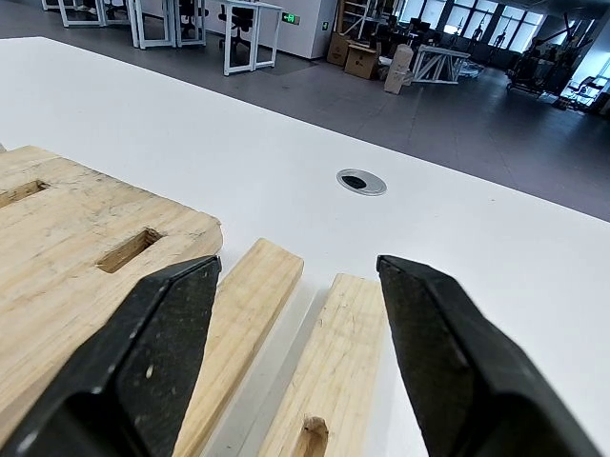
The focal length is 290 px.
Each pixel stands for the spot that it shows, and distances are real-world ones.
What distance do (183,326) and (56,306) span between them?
9.1cm

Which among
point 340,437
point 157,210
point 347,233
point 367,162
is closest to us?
point 340,437

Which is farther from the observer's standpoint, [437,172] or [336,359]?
[437,172]

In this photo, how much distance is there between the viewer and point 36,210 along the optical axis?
170 millimetres

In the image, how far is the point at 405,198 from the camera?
1.065ft

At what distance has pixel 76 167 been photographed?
0.213 meters

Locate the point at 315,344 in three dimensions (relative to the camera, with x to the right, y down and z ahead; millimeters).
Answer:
(7, 49, 145)

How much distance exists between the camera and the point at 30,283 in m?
0.132

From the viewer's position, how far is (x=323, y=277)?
0.699 ft

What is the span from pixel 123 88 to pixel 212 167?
257 millimetres

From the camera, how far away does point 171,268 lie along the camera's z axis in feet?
0.253

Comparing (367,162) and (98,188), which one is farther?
(367,162)

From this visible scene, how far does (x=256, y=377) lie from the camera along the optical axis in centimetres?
14.9

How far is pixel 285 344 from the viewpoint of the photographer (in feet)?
0.545

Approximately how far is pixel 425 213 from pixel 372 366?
215 mm

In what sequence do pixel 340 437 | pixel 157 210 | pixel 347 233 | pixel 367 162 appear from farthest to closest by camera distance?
pixel 367 162, pixel 347 233, pixel 157 210, pixel 340 437

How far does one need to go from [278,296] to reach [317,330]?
0.030 m

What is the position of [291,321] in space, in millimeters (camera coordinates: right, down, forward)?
(-6, 46, 179)

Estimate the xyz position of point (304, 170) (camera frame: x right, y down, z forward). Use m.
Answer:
(0.004, -0.088, 0.335)

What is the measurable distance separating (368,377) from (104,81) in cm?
54.4

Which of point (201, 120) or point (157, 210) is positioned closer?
point (157, 210)

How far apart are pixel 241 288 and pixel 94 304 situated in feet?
0.223

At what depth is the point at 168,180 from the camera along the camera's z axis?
0.909ft
